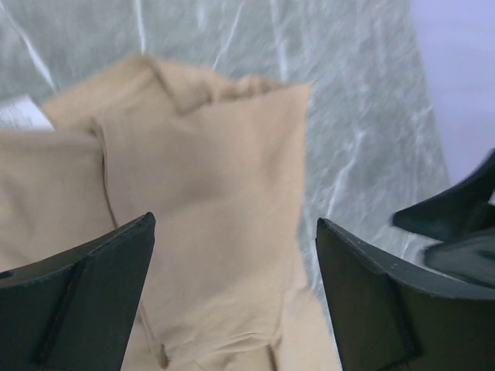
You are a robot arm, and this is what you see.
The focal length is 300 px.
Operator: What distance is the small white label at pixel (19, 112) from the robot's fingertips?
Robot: 13.9 centimeters
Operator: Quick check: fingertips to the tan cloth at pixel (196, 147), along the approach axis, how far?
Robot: 9.4 centimeters
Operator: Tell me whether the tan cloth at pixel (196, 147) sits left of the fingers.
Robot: yes
